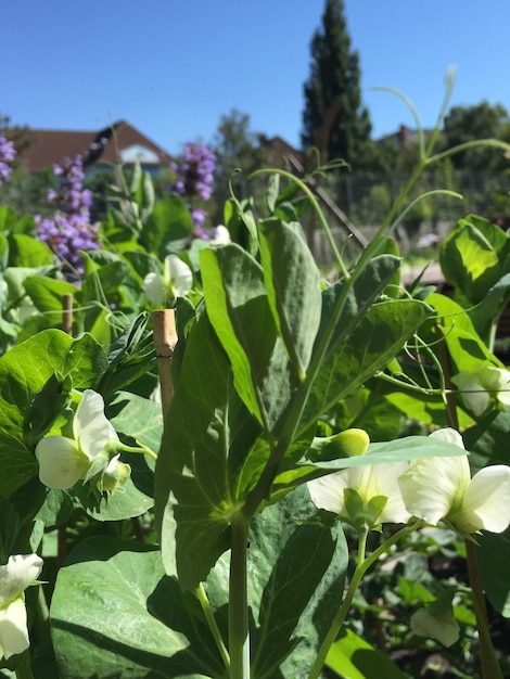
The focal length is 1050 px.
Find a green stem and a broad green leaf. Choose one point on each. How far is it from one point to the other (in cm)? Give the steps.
Green stem: pixel (354, 589), depth ≈ 38.7 cm
Broad green leaf: pixel (201, 459), depth ≈ 35.3 cm
Difference across the image ≈ 7.6 cm
Depth difference = 38.7 - 35.3 = 3.4 cm
Total distance = √(difference across the image² + depth difference²) = √(7.6² + 3.4²) = 8.3 cm
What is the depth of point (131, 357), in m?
0.457
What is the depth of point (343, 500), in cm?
40.6
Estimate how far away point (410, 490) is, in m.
0.381
